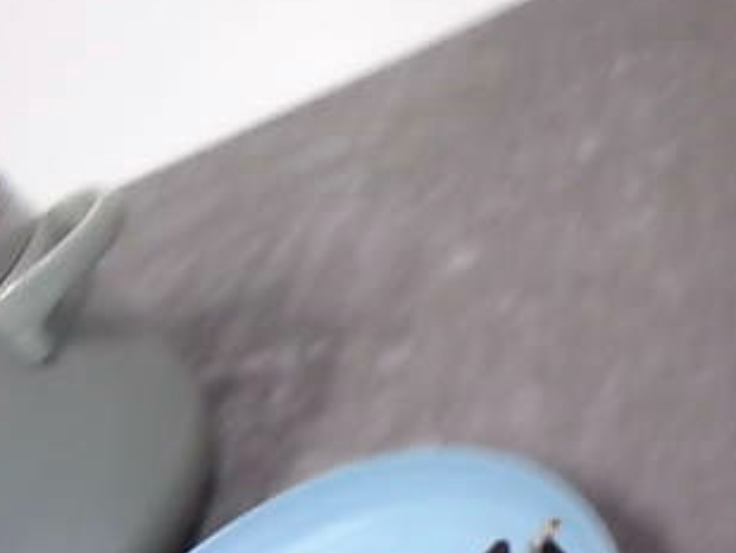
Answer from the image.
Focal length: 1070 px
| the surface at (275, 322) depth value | 53.3 cm |
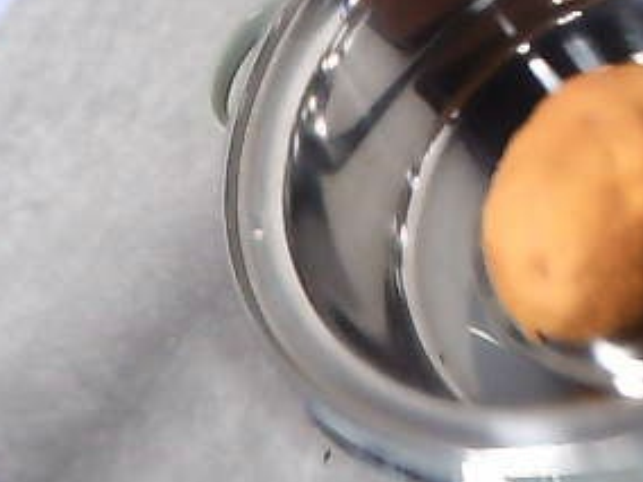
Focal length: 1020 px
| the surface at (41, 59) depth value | 72.4 cm |
